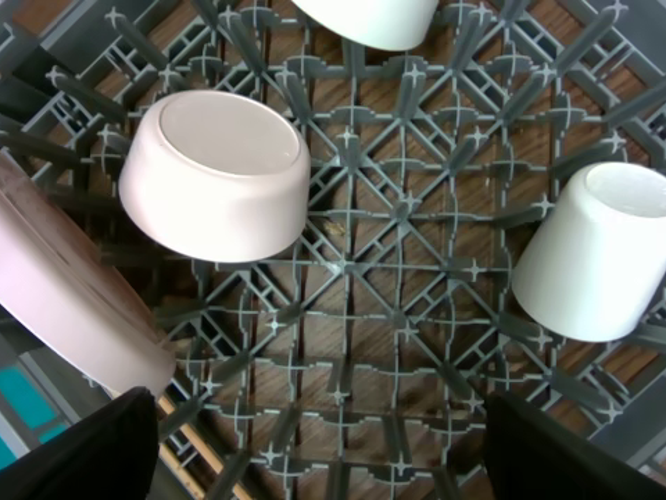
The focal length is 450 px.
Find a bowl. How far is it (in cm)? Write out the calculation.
Pixel: (219, 172)
Edge pixels: (128, 154), (307, 199)
Size in the image = √((307 - 128)² + (199 - 154)²) = 185 px
Actual size ≈ 10.3 cm
Distance = focal length × actual size / size in the image = 450 × 10.3 / 185 = 25.1 cm
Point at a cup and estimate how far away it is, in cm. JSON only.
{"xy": [601, 250], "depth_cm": 22.8}
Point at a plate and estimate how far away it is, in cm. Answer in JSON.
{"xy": [6, 250], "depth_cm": 16.5}
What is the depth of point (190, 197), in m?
0.232
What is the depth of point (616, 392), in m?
0.312
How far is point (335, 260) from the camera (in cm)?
34.0
